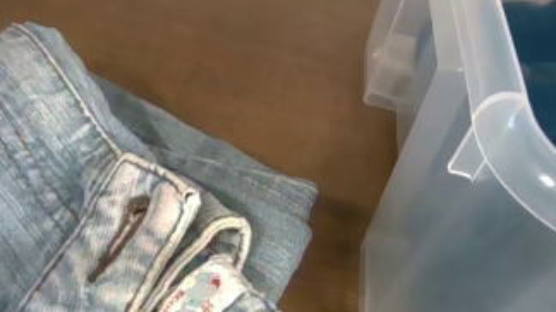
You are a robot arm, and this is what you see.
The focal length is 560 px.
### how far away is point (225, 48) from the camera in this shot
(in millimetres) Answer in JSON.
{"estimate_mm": 344}

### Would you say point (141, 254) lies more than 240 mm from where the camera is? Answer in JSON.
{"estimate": false}

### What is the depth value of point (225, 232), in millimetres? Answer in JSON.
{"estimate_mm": 183}

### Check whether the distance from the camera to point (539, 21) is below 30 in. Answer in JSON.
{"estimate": true}

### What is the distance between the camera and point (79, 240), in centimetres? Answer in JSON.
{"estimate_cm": 17.4}

